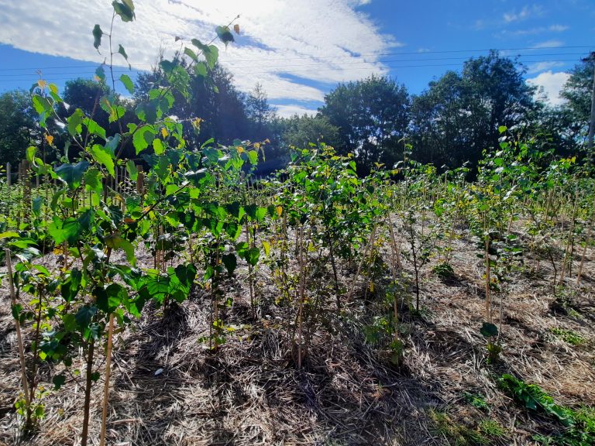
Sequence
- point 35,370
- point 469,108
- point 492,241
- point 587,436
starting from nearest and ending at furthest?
point 35,370, point 587,436, point 492,241, point 469,108

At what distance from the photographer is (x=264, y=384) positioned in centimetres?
217

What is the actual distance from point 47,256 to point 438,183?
27.4 feet

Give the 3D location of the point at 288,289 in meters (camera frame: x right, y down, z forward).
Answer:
(-0.08, 0.50, 2.38)

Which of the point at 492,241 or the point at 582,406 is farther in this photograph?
the point at 492,241

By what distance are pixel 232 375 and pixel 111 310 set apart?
145 centimetres

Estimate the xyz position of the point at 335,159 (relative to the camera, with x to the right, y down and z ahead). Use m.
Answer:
(0.28, -0.50, 2.53)

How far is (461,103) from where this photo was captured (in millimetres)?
27888

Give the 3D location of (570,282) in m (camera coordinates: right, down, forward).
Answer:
(3.11, 0.68, 3.91)

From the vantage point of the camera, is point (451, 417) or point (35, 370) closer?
point (35, 370)

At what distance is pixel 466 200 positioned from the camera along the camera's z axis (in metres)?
3.38

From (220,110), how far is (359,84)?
13.1m

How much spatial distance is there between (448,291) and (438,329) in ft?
3.04

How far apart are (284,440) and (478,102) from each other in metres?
31.9

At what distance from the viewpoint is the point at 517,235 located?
5591 mm

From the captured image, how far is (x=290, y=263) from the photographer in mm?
3564

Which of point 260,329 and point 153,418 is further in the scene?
point 260,329

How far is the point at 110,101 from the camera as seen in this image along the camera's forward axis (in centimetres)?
107

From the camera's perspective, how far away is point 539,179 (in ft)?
17.4

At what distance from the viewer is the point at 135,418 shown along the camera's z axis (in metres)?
1.77

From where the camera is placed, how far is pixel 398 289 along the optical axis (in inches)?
112

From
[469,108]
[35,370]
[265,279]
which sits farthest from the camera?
[469,108]

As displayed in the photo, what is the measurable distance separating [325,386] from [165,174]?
1842 mm
